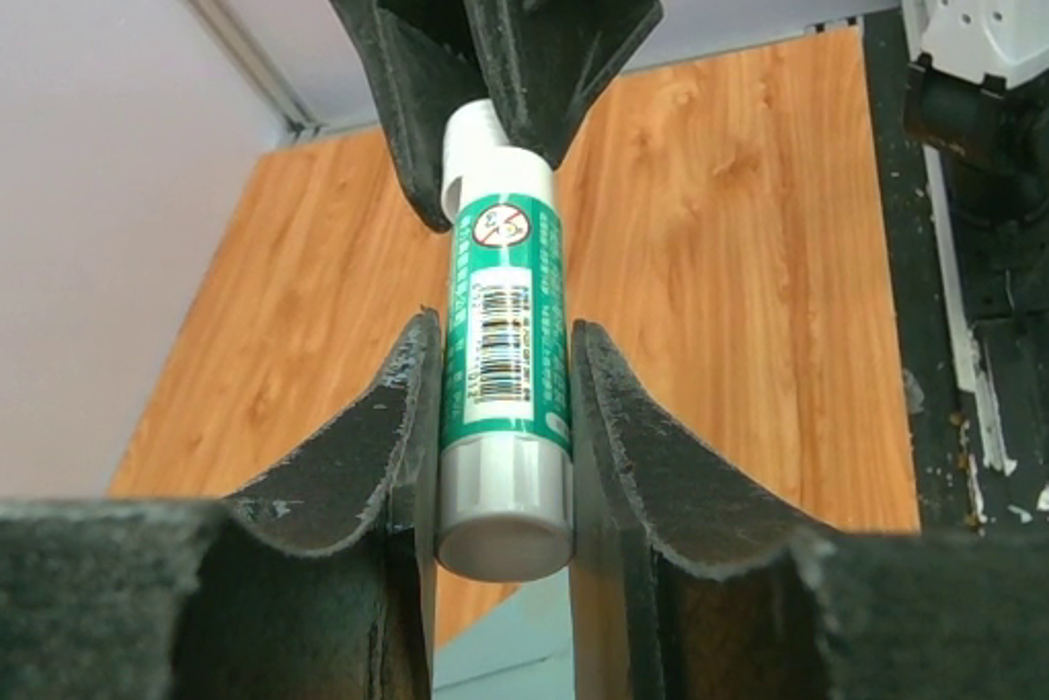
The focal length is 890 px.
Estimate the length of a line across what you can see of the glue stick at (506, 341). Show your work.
Real span ≈ 1.7 cm
Edge pixels: (446, 341), (565, 341)
Span in pixels = 565 - 446 = 119 px
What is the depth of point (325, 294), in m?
0.887
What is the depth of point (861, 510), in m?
0.549
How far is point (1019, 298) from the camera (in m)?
0.588
